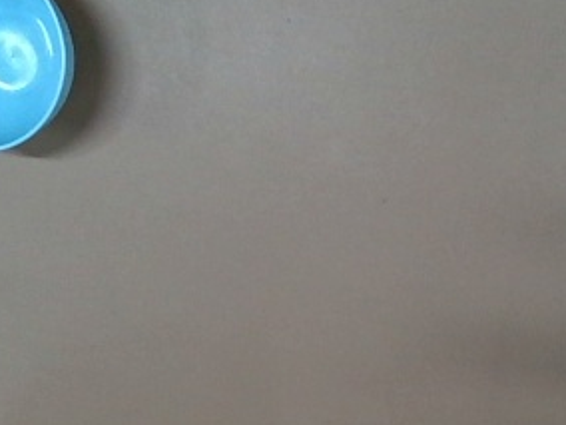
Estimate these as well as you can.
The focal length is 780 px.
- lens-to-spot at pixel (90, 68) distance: 605 mm
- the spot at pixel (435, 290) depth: 580 mm
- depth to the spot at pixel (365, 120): 573 mm
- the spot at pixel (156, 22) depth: 592 mm
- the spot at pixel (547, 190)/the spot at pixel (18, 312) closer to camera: the spot at pixel (547, 190)
